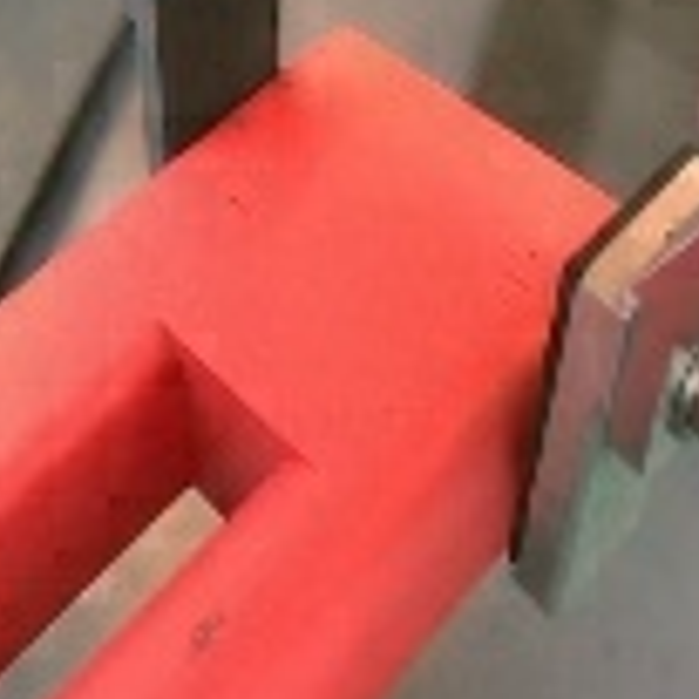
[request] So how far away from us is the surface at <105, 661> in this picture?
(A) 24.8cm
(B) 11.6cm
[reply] (B) 11.6cm
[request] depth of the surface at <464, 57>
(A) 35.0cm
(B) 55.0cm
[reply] (A) 35.0cm
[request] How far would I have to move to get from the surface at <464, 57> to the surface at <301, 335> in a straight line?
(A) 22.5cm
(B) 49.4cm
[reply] (A) 22.5cm
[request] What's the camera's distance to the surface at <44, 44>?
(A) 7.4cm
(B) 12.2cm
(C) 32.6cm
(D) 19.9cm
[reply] (C) 32.6cm
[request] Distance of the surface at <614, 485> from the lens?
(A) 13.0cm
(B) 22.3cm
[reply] (A) 13.0cm
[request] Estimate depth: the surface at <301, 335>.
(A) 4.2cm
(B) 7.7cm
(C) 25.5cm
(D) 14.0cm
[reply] (D) 14.0cm
